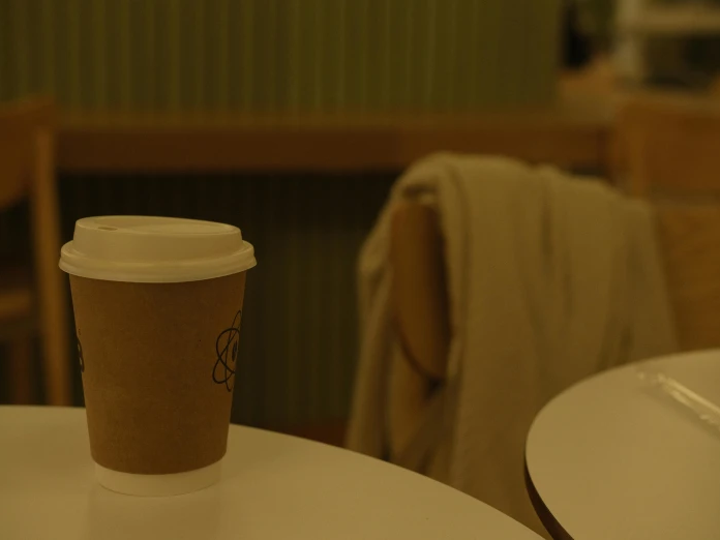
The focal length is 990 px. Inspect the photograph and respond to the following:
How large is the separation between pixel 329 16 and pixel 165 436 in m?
2.14

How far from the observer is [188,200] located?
2556 millimetres

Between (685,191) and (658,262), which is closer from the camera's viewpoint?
(658,262)

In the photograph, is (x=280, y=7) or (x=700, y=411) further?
(x=280, y=7)

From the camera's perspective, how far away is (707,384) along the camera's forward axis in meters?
0.77

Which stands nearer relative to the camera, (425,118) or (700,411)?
(700,411)

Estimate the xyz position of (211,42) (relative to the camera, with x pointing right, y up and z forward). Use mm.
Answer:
(-372, 569, 2477)

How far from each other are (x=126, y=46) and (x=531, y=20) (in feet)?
3.56

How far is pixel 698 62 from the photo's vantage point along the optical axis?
680 cm

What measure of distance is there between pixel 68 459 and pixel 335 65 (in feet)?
6.86

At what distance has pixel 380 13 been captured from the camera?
2.58 meters

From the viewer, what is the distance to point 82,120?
224cm

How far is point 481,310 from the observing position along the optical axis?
1.27m

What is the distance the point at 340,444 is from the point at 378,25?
1132 mm

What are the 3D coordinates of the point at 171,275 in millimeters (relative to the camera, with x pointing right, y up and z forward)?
(-97, -3, 505)

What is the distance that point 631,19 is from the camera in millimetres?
7110

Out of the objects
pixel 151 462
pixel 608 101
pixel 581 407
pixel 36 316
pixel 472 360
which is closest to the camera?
pixel 151 462

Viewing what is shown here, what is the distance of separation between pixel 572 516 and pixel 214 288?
0.73ft

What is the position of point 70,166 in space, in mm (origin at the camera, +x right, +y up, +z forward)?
(-625, 225, 2132)

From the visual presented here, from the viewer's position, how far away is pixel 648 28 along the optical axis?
6.90m

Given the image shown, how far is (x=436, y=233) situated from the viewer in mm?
1317

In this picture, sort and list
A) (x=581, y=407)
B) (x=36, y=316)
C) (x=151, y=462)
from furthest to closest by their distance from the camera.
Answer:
(x=36, y=316)
(x=581, y=407)
(x=151, y=462)

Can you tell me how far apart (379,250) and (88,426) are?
2.85ft
